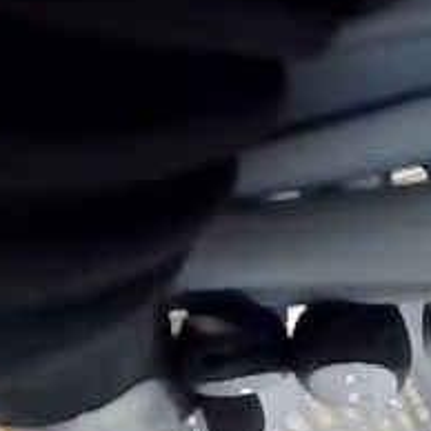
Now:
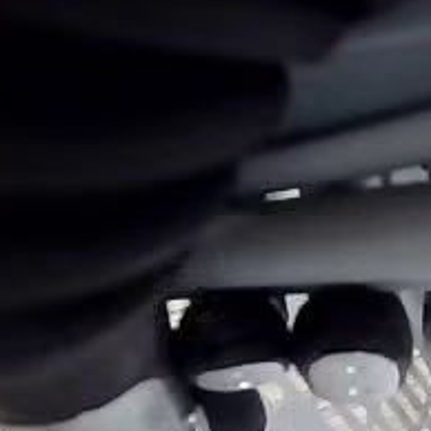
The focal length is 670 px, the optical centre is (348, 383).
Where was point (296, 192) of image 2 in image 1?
moved
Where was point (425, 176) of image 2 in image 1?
moved
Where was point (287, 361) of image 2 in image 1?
on the gripper
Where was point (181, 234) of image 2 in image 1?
on the gripper
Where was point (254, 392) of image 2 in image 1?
on the gripper
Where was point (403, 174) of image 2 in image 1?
moved
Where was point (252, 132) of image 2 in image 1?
on the gripper
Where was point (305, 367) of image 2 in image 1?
on the gripper
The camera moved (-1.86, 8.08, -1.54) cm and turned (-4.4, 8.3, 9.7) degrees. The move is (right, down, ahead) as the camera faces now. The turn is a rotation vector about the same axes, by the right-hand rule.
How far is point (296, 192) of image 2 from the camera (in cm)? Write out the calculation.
Same point in image 1: it moved, so can't triangulate
Depth by eye ≈ 7.5 cm
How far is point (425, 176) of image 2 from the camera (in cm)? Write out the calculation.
Same point in image 1: it moved, so can't triangulate
Depth by eye ≈ 7.2 cm
